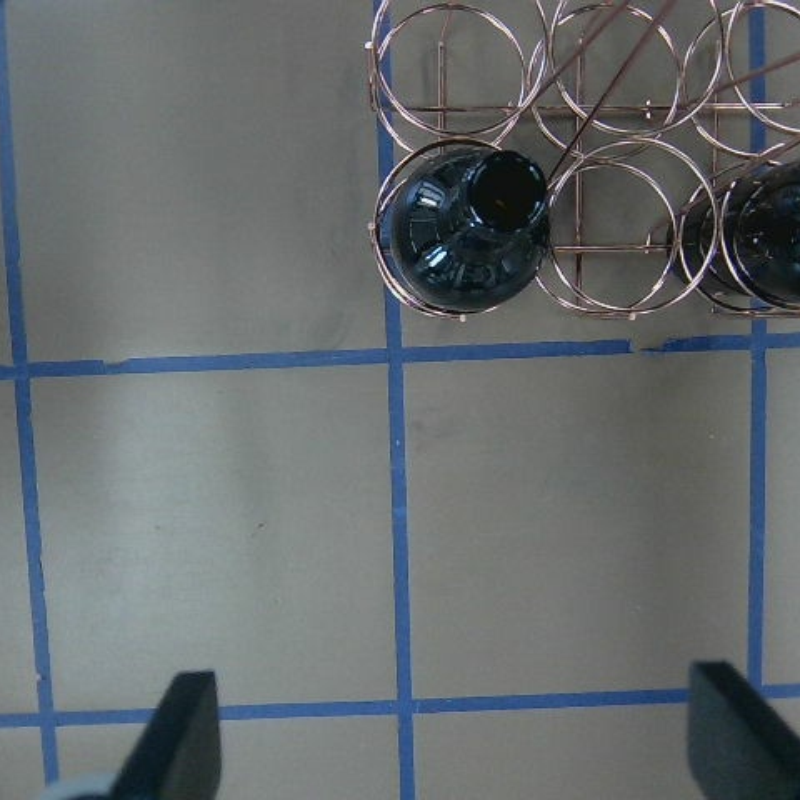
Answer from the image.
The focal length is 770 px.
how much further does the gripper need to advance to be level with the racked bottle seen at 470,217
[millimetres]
about 96 millimetres
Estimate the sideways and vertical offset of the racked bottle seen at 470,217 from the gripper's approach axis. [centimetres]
1.3 centimetres to the right, then 10.9 centimetres up
